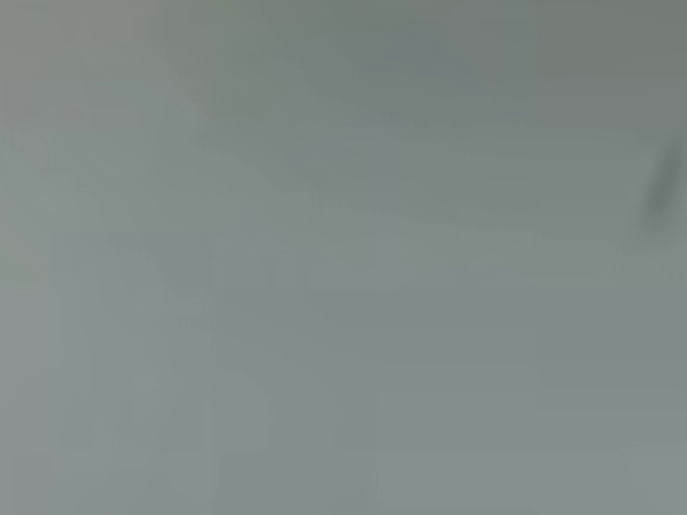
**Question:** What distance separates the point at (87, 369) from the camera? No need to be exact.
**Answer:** Estimated at 25 cm.

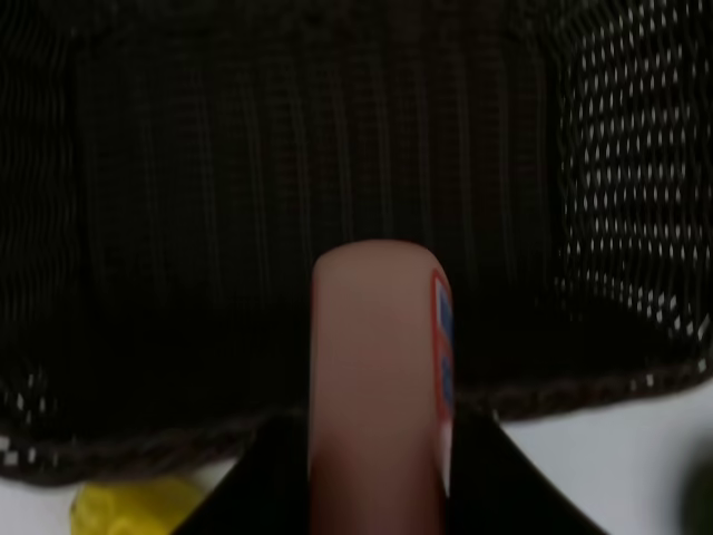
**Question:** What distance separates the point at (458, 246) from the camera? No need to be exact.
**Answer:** Estimated at 37 cm.

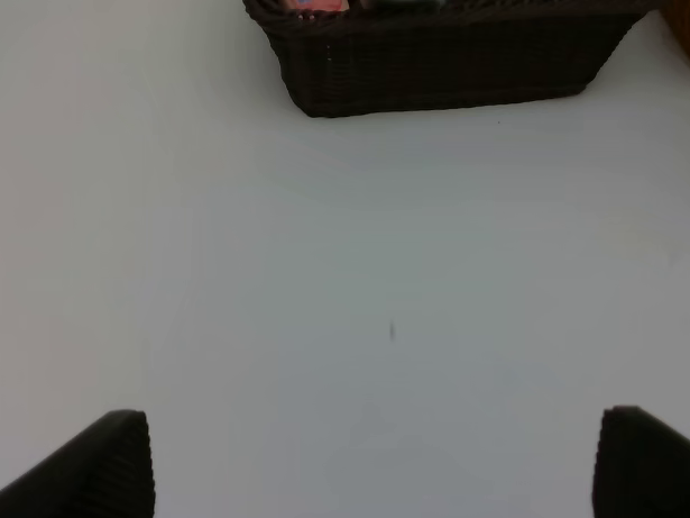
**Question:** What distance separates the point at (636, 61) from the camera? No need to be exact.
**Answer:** Estimated at 57 cm.

